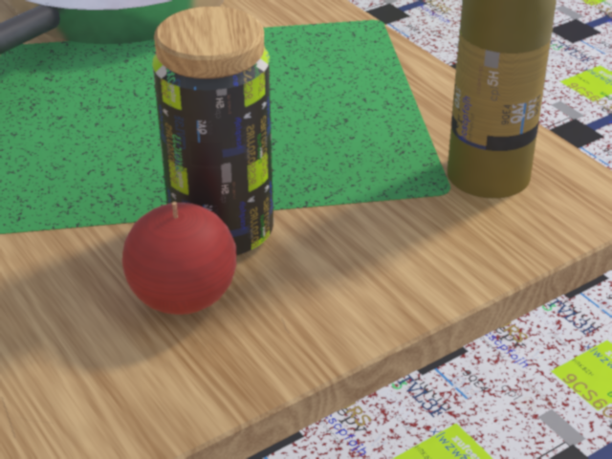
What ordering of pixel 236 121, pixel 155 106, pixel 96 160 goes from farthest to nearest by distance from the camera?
1. pixel 155 106
2. pixel 96 160
3. pixel 236 121

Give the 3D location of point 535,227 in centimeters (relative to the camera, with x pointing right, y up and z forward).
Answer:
(15.6, 0.2, 75.9)

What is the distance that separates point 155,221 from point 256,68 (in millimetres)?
108

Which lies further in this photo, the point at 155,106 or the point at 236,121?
the point at 155,106

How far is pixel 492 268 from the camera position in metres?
0.725

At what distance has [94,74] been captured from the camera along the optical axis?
920 mm

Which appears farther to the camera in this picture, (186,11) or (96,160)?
(96,160)

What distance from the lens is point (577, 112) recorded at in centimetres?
237.3

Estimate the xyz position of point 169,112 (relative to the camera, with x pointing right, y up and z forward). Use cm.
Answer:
(-8.1, 7.0, 66.8)

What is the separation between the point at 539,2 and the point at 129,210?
1.005 feet

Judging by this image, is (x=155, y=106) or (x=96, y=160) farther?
(x=155, y=106)

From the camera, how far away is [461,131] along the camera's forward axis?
0.766 m

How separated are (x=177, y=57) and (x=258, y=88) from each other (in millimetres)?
53

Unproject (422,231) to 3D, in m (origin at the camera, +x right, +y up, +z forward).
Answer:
(0.078, -0.002, 0.755)

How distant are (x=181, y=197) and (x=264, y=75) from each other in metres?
0.097

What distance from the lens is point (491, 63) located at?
2.364ft

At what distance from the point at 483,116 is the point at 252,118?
16.7cm

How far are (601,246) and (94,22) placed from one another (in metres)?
0.454

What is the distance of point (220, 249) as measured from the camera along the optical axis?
0.663 meters

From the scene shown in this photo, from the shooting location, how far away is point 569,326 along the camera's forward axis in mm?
1855

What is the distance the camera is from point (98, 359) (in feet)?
2.171

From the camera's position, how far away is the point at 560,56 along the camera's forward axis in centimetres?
255.8

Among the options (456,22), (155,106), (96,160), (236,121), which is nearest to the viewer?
(236,121)
